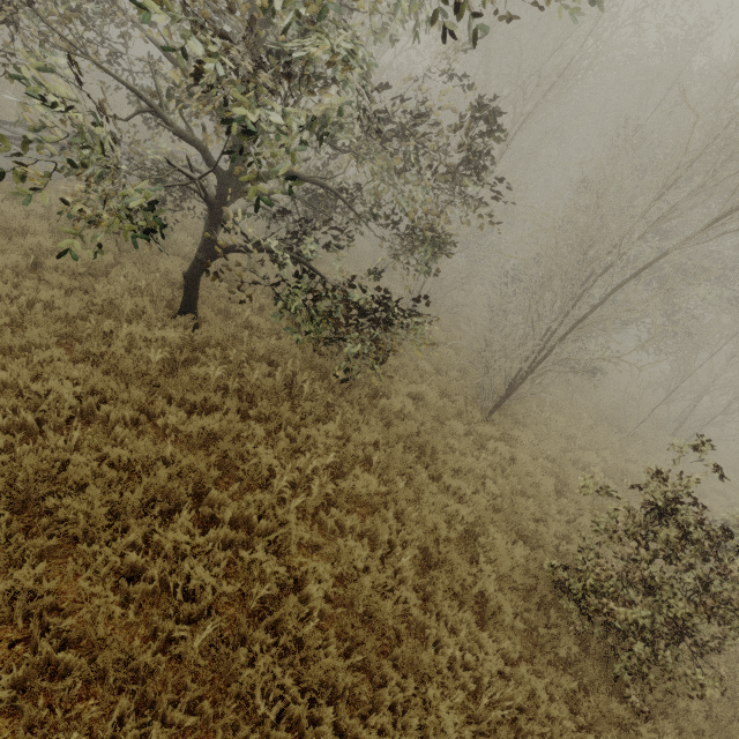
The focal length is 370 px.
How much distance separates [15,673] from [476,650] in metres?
4.78

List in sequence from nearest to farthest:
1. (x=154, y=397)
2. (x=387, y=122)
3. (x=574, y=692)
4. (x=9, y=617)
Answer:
(x=9, y=617) < (x=574, y=692) < (x=154, y=397) < (x=387, y=122)

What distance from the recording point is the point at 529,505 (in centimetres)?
785

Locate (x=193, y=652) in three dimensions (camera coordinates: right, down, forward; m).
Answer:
(-1.67, 2.68, 3.50)

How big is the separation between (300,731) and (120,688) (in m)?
1.74

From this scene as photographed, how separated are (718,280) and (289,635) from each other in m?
17.7

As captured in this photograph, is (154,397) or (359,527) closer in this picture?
(359,527)

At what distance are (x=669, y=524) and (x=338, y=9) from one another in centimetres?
619

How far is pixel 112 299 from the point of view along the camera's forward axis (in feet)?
25.5

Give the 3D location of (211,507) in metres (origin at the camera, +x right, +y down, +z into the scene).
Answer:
(-2.20, 1.92, 5.15)

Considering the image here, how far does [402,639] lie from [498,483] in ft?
14.9

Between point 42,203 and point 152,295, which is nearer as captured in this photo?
point 152,295

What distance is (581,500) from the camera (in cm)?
856

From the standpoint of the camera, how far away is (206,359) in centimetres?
752

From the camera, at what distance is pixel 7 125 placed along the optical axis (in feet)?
43.0

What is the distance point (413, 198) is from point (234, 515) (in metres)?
6.11

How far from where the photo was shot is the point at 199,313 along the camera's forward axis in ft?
28.7

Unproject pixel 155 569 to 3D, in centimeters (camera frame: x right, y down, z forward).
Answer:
(-230, 215, 396)

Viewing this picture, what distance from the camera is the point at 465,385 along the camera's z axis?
38.9 feet

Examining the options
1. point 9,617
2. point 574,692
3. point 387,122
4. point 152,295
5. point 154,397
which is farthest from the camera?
point 152,295

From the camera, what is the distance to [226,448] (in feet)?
18.2

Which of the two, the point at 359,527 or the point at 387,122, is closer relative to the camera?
the point at 359,527

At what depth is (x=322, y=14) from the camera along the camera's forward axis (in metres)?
2.69
